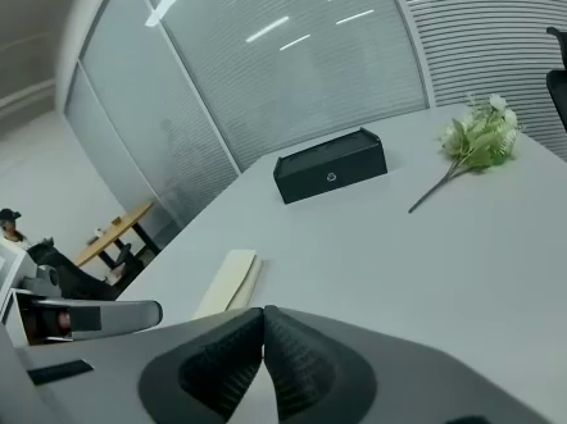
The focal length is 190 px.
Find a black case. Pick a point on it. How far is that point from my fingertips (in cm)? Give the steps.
Where the fingertips would meet: pixel (250, 302), depth: about 10.7 cm
Black case: pixel (330, 165), depth: about 39.9 cm
Forward = object depth - fingertip depth = 39.9 - 10.7 = 29.2 cm
Right of the fingertips: about 15.2 cm
Down from the fingertips: about -14.9 cm
Straight-line distance = sqrt(forward^2 + right^2 + down^2) = sqrt(29.2^2 + 15.2^2 + (-14.9)^2) = 36.1 cm
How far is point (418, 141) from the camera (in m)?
0.434
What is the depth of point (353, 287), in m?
0.214
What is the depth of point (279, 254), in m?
0.330
